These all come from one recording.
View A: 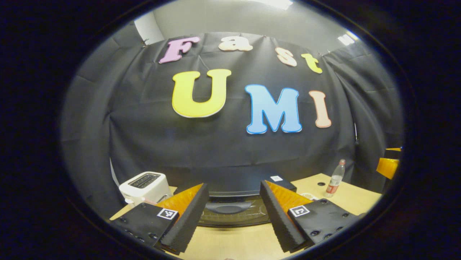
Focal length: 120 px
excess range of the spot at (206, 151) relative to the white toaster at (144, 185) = 31.2 cm.
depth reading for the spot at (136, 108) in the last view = 53.4 cm.
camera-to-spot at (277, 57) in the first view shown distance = 67.4 cm.
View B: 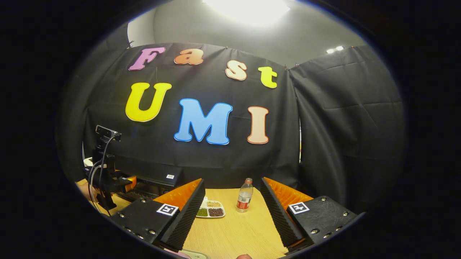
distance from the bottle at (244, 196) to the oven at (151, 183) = 37.8 cm.
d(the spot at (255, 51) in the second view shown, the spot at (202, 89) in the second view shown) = 78.0 cm.
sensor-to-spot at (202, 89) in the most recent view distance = 67.6 cm.
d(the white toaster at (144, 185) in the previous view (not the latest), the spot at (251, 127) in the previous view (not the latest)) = 56.4 cm.
